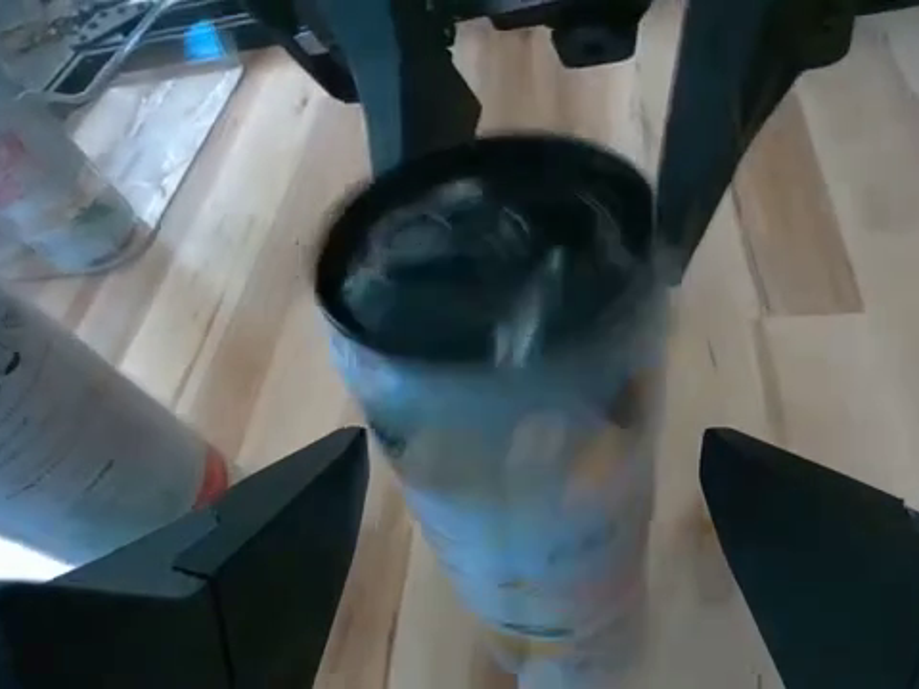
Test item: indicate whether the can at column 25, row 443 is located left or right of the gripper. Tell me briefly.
Left, no doubt.
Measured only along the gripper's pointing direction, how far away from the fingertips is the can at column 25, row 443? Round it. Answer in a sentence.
The can at column 25, row 443 is 0.04 m ahead.
